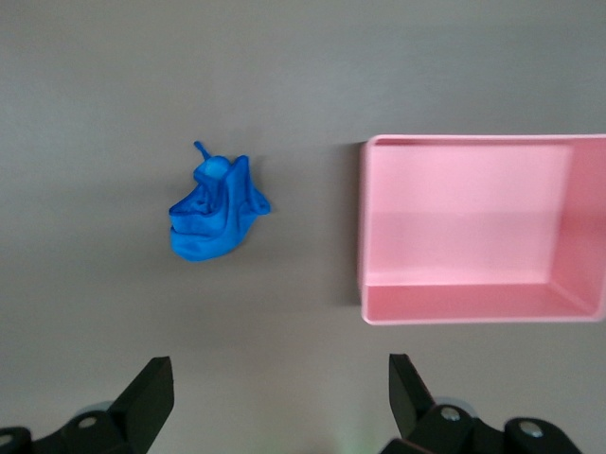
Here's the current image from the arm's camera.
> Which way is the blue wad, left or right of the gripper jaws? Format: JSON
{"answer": "left"}
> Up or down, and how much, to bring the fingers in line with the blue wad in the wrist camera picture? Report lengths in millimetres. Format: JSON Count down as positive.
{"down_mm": -32}
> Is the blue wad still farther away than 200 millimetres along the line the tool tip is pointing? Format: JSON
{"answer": true}
